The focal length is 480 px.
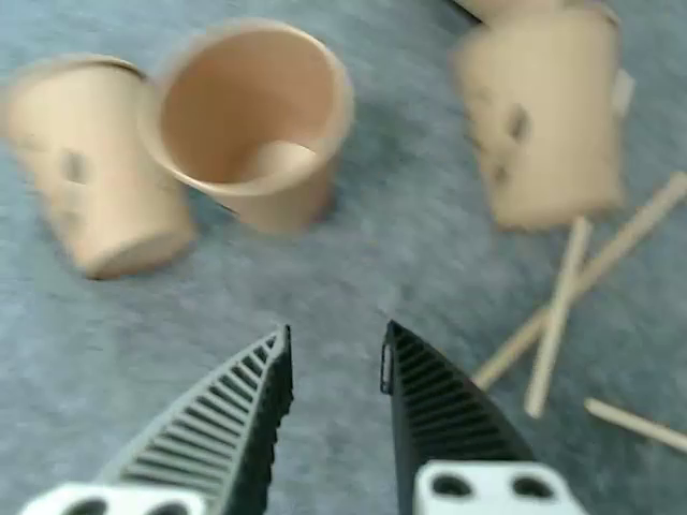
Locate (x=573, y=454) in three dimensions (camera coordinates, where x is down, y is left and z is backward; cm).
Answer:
(8.7, -10.3, -21.6)

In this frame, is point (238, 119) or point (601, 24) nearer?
point (601, 24)

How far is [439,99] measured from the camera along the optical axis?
0.844 feet

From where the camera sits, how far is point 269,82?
22.6cm

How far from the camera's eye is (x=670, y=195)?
24.3 cm

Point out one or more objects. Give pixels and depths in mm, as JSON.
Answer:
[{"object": "upright cup", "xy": [253, 118], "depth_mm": 244}]

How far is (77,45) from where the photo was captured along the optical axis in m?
0.273

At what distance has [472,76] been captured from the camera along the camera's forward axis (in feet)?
0.714

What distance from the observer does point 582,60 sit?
192 millimetres

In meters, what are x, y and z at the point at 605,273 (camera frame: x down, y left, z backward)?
(0.006, -0.128, -0.235)

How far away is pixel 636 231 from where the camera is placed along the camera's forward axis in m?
0.239

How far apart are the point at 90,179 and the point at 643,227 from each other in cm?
25.4

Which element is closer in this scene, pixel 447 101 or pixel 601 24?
pixel 601 24

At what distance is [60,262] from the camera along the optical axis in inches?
9.71

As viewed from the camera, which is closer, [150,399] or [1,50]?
[150,399]

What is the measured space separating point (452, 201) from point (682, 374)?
0.132m

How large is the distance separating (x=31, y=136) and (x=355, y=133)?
147 mm

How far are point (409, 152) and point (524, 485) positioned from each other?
0.650 ft
